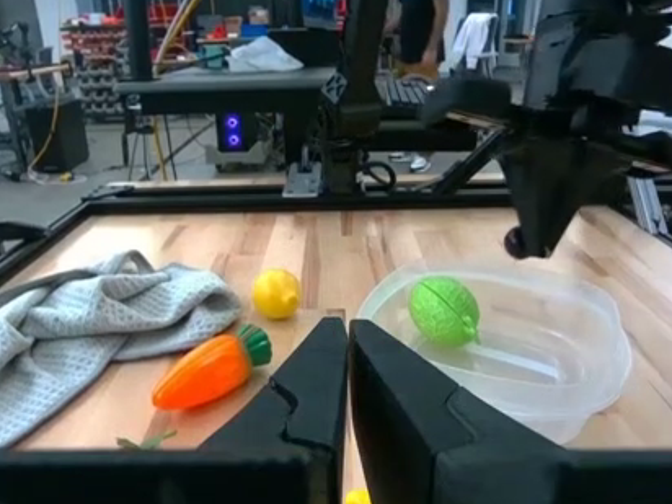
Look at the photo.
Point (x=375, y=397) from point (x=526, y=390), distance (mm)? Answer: Approximately 257 millimeters.
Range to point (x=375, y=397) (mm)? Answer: It's roughly 81 millimeters from the lens.
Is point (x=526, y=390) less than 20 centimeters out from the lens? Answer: No.
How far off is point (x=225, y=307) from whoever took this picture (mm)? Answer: 453 millimeters or so.
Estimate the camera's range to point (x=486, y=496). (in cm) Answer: About 4.6 centimeters from the camera.
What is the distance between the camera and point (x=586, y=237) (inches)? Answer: Depth: 24.3 inches.
